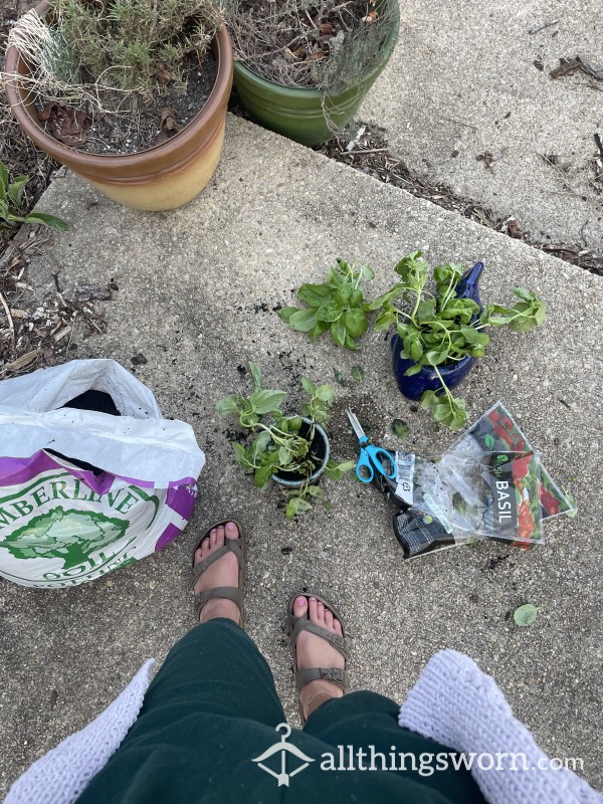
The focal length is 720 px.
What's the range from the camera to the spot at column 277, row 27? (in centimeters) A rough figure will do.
Close to 131 centimeters.

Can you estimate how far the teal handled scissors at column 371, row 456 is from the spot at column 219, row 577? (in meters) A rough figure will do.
About 0.34 meters apart.

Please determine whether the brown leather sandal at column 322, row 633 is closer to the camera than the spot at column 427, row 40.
yes

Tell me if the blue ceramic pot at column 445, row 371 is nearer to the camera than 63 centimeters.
no

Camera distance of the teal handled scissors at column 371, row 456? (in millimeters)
1282 millimeters or so.

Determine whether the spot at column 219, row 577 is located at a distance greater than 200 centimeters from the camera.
no

